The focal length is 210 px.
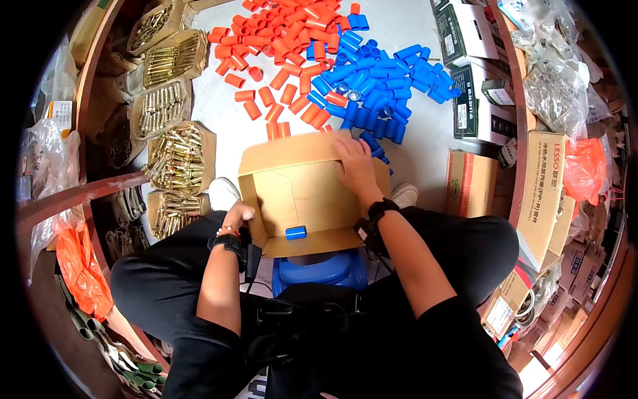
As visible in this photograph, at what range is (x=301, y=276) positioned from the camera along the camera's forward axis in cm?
45.9

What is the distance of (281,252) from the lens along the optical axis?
503 mm

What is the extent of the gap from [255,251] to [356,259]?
0.257 metres

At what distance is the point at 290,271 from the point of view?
0.470 m

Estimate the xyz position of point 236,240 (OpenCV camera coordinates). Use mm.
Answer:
(-149, 63, 308)

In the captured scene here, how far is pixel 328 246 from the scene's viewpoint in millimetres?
498

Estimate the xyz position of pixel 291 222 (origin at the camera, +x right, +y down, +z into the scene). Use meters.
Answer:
(-0.098, 0.054, 0.556)

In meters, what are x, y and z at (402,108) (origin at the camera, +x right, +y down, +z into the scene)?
(0.205, -0.256, 0.490)

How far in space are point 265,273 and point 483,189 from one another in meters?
0.730

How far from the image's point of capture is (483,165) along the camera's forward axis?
1.534 feet

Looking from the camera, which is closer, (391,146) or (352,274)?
(352,274)

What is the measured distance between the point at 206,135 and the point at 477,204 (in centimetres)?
78.0

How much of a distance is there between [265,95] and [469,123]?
580mm

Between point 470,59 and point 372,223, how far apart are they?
56.7 centimetres

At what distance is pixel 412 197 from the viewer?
0.552 metres

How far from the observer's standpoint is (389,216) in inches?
12.71

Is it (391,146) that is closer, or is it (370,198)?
(370,198)

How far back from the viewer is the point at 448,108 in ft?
1.739

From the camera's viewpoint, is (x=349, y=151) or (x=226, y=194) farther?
(x=226, y=194)

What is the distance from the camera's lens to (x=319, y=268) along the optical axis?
0.467 meters

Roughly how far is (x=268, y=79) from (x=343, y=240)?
0.470 meters
